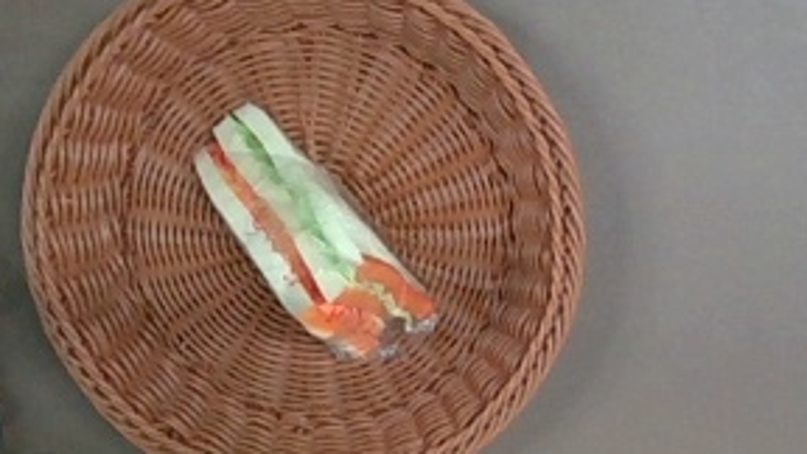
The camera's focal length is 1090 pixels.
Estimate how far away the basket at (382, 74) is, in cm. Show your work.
Physical span ≈ 29.0 cm
Edge pixels: (23, 227), (581, 227)
Apparent span = 581 − 23 = 558 px
Distance = focal length × physical span / apparent span = 1090 × 29.0 / 558 = 56.6 cm
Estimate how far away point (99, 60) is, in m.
0.552
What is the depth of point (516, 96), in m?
0.557
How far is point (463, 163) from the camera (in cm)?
60.0
